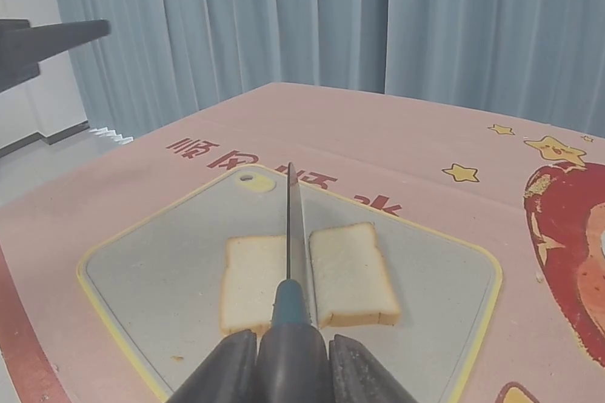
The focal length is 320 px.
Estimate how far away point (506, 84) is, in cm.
80.6
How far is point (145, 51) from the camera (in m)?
1.76
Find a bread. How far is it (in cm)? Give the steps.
Location: (350, 275)
Edge pixels: (314, 283), (387, 272)
Apparent size = √((387 - 314)² + (283 - 272)²) = 74 px
True size ≈ 4.5 cm
Distance = focal length × true size / apparent size = 320 × 4.5 / 74 = 19.5 cm
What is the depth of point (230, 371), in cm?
6.8
